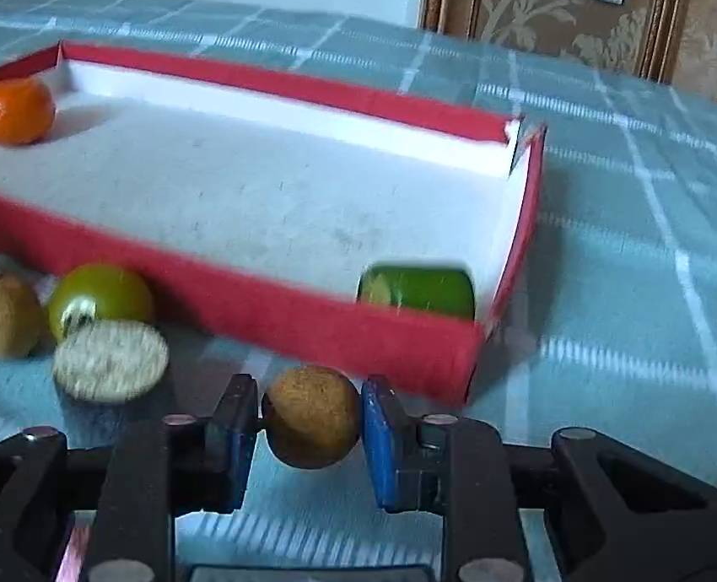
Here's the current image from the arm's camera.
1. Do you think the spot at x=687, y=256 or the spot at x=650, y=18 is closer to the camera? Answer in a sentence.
Of the two, the spot at x=687, y=256 and the spot at x=650, y=18, the one nearest the camera is the spot at x=687, y=256.
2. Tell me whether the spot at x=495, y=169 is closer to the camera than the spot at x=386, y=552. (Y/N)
N
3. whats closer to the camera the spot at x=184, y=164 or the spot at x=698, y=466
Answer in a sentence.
Of the spot at x=184, y=164 and the spot at x=698, y=466, the camera is closer to the spot at x=698, y=466.
